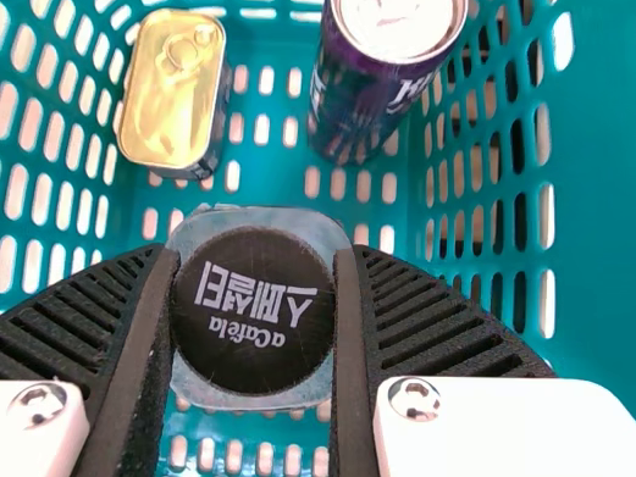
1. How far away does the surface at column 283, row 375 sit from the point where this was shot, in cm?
10.9 cm
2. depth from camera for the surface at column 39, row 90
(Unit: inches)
8.9 in
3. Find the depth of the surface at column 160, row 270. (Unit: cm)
10.9 cm
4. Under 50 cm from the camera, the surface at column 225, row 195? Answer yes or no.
yes
